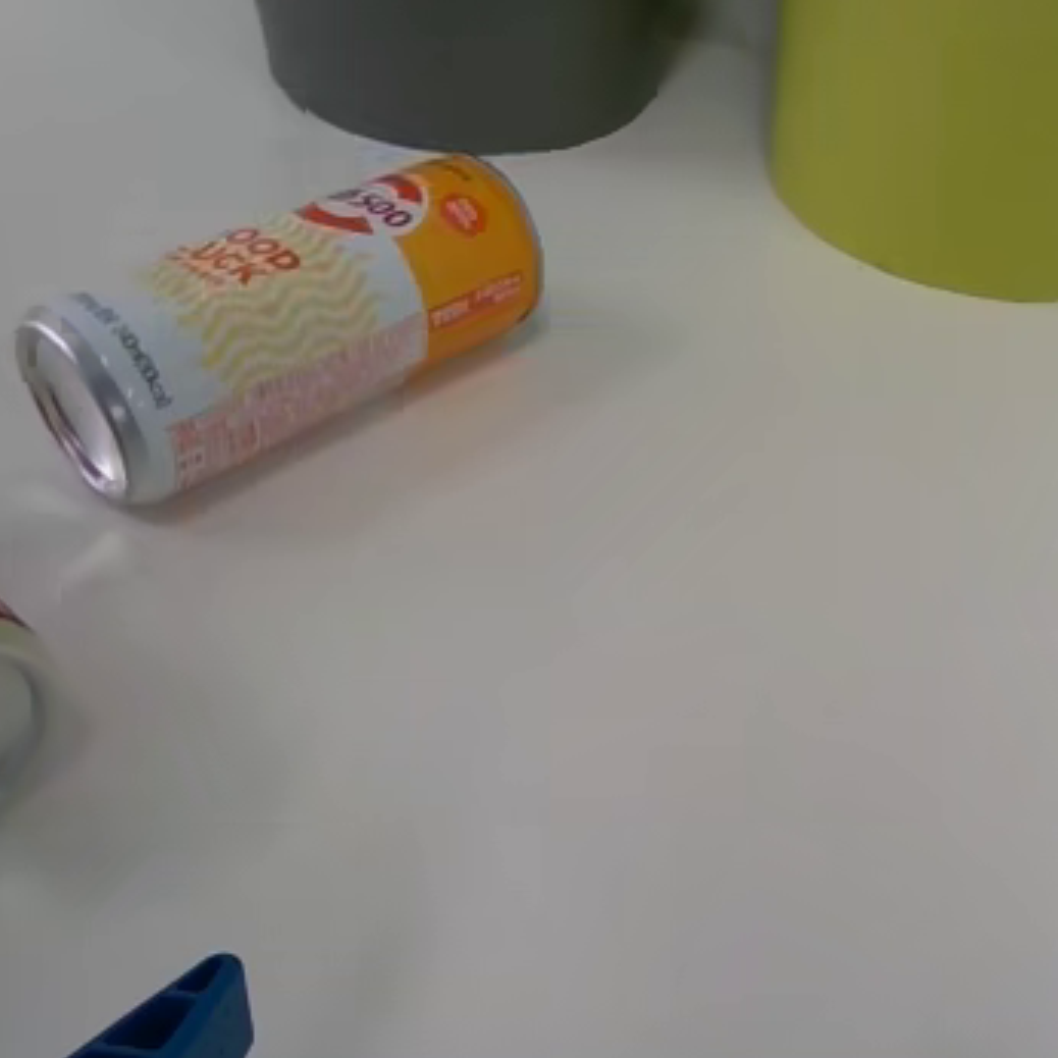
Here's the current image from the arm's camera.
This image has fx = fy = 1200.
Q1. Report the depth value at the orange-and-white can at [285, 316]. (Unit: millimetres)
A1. 296 millimetres

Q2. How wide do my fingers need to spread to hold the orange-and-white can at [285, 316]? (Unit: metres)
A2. 0.053 metres

